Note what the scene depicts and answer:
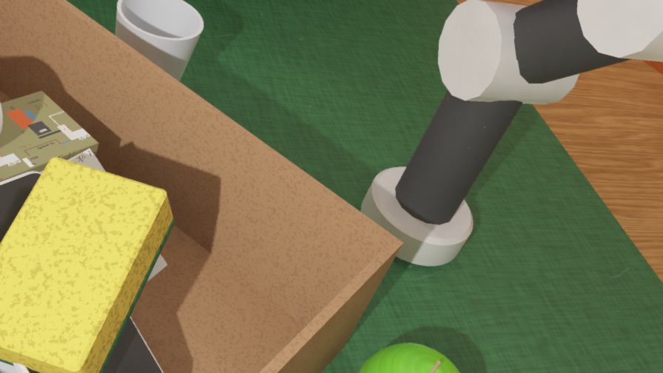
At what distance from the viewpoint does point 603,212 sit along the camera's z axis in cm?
90.0

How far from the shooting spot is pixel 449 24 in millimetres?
643

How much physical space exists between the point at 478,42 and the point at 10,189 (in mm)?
340

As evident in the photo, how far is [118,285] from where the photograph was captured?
0.445m

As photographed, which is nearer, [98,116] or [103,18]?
[98,116]

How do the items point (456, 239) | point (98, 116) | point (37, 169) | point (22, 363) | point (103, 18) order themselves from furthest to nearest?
point (103, 18)
point (456, 239)
point (98, 116)
point (37, 169)
point (22, 363)

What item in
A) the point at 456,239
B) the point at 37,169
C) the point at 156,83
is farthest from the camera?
the point at 456,239

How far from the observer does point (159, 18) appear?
2.445 feet

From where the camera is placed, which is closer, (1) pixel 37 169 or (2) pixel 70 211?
(2) pixel 70 211

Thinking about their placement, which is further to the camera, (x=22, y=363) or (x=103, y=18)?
(x=103, y=18)

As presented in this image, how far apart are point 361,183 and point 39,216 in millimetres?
379

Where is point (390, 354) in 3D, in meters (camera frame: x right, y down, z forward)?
(0.039, 0.112, 0.554)

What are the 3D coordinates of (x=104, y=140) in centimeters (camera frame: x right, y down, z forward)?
(-18.1, -3.6, 66.2)

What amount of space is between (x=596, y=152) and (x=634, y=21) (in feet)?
7.154

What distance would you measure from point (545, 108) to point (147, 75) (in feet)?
7.327

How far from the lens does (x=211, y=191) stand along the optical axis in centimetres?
62.2

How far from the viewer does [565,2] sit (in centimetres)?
55.8

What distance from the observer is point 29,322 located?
43.3 cm

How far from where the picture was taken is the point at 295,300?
0.624 metres

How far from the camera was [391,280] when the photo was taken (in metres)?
0.705

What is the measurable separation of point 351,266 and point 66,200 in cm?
20.3

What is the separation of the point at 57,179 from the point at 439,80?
1.970ft

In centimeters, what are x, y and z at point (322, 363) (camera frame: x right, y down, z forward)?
(-0.6, 12.4, 58.1)
